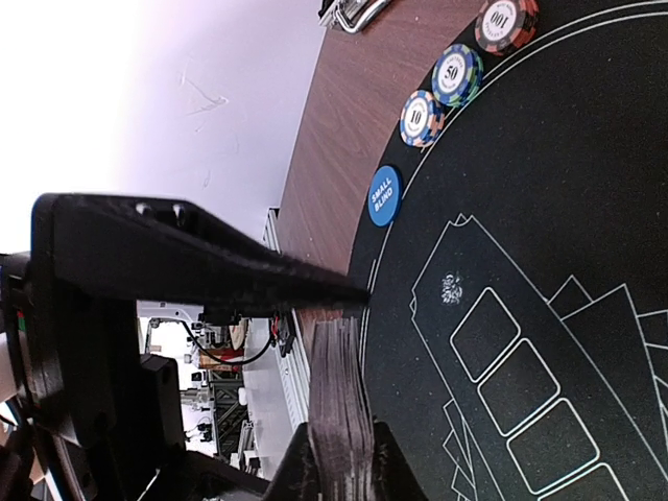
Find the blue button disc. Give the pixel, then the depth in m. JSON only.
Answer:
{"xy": [384, 195], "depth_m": 0.275}

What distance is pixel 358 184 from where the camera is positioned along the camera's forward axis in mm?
339

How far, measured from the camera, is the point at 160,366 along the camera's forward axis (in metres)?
0.119

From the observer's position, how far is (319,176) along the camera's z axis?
44.9 centimetres

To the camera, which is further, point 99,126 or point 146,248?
point 99,126

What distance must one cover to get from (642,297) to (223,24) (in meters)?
0.607

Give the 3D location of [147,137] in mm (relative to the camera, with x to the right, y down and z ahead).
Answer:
(-350, -201, 560)

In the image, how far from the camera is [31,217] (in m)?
0.062

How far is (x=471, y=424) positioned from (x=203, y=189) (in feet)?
2.101

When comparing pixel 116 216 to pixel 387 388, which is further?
pixel 387 388

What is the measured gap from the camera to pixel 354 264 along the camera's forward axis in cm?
33.0

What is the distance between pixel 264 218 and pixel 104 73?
440 millimetres

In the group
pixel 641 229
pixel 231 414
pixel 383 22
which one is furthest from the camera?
pixel 231 414

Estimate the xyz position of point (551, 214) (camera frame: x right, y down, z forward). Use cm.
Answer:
(9.5, -1.5, 14.0)

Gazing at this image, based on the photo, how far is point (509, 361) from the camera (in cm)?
15.5

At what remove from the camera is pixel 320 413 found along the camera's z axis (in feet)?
0.270

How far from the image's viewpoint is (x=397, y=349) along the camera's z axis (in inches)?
9.94

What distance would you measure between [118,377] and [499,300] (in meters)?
0.172
